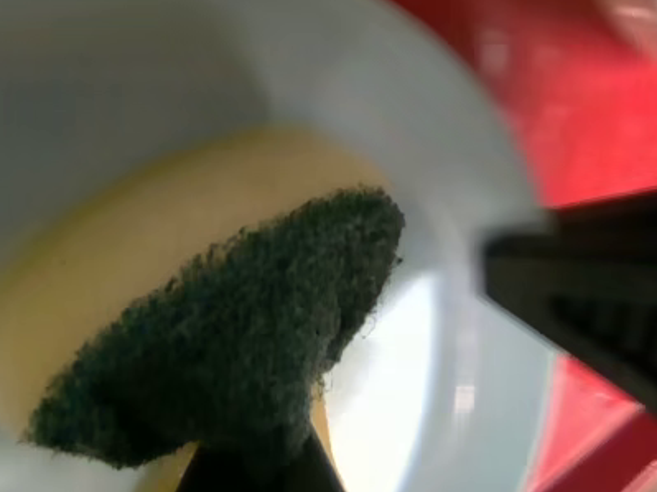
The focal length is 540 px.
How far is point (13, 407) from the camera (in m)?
0.084
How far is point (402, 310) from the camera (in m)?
0.118
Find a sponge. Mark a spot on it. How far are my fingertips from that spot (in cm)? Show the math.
Where the fingertips would meet: at (260, 425), depth ~ 9.5 cm
Sponge: at (167, 324), depth ~ 7.5 cm
Ahead = object depth - fingertip depth = 7.5 - 9.5 = -2.0 cm
Right of the fingertips ~ -1.3 cm
Down from the fingertips ~ -2.1 cm
Straight-line distance = sqrt(ahead**2 + right**2 + down**2) = sqrt((-2.0)**2 + (-1.3)**2 + (-2.1)**2) = 3.2 cm
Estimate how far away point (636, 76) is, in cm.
14.2
